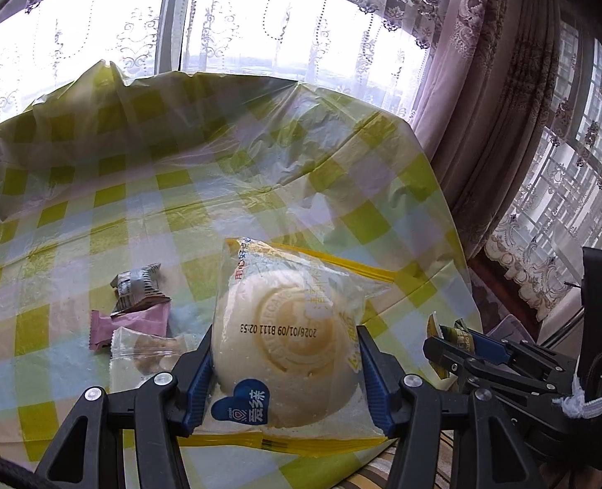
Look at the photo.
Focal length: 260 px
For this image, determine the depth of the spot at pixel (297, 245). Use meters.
The spot at pixel (297, 245) sits about 0.316 m away.
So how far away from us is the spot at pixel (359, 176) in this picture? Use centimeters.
The depth is 37.6 cm.
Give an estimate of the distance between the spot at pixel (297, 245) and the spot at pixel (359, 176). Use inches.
About 6.0 in apart.
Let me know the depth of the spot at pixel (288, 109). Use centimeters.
46.3 cm, roughly.
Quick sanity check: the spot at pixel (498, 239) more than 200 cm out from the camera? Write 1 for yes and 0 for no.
0
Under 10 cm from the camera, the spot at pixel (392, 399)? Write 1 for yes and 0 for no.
1
